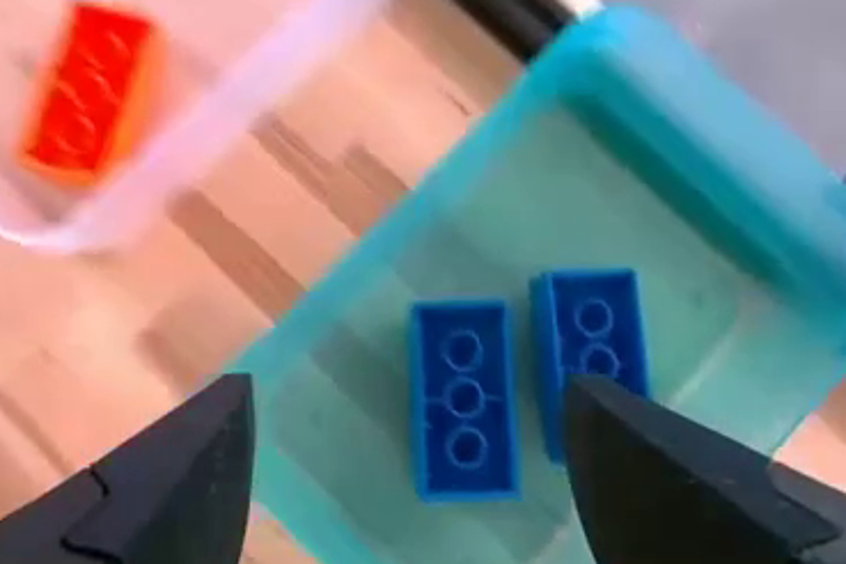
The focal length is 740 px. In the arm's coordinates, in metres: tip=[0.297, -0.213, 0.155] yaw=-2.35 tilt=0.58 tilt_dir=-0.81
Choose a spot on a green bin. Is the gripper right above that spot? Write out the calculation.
Green bin: pixel (677, 134)
Going straight down, the gripper lands at: (367, 425)
Offset right in the image ~ 0.107 m
Offset up in the image ~ 0.098 m
Image right, in the arm's axes = (cos(yaw), sin(yaw)) = (cos(-2.35), sin(-2.35)) = (-0.703, -0.711)
Image up, in the arm's axes = (-sin(yaw), cos(yaw)) = (0.711, -0.703)
Move = offset right * image right + offset up * image up = 0.107 * (-0.703, -0.711) + 0.098 * (0.711, -0.703) = (-0.006, -0.145) m
Goal = tip + move = (0.297, -0.213) + (-0.006, -0.145) = (0.291, -0.358) m
Distance to move = sqrt((-0.006)**2 + (-0.145)**2) = 0.145 m
Lined up (within 0.02 m)? 0.145 >= 0.02, so no
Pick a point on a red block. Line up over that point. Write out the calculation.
Red block: pixel (90, 85)
Going straight down, the gripper lands at: (367, 425)
Offset right in the image ~ -0.100 m
Offset up in the image ~ 0.118 m
Image right, in the arm's axes = (cos(yaw), sin(yaw)) = (cos(-2.35), sin(-2.35)) = (-0.703, -0.711)
Image up, in the arm's axes = (-sin(yaw), cos(yaw)) = (0.711, -0.703)
Move = offset right * image right + offset up * image up = -0.100 * (-0.703, -0.711) + 0.118 * (0.711, -0.703) = (0.154, -0.012) m
Goal = tip + move = (0.297, -0.213) + (0.154, -0.012) = (0.451, -0.225) m
Distance to move = sqrt(0.154**2 + (-0.012)**2) = 0.154 m
Lined up before the move (within 0.02 m)? 0.154 >= 0.02, so no
